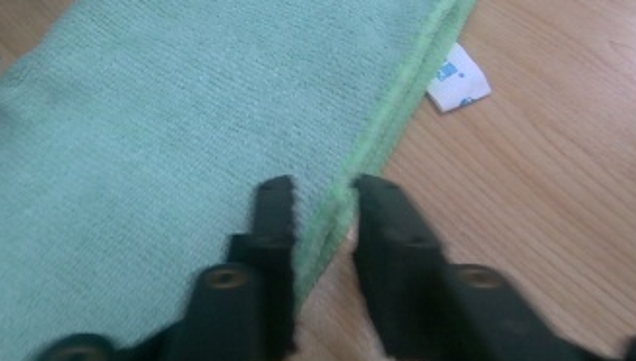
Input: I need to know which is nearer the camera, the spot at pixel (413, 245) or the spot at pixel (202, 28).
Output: Measured from the camera, the closer of the spot at pixel (413, 245) and the spot at pixel (202, 28) is the spot at pixel (413, 245).
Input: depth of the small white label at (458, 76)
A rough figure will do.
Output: From the viewpoint of this photo, the small white label at (458, 76) is 15 cm away.
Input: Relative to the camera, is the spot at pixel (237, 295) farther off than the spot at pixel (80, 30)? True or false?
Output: false
